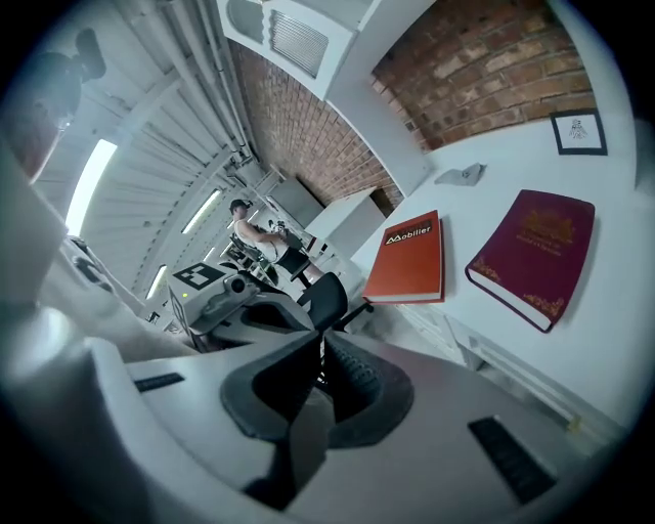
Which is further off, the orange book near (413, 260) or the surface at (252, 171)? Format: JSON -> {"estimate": "surface at (252, 171)"}
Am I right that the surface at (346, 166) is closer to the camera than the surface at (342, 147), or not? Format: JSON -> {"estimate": false}
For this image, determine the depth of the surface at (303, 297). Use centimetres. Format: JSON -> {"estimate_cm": 127.4}
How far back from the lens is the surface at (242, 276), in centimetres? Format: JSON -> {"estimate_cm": 18.7}
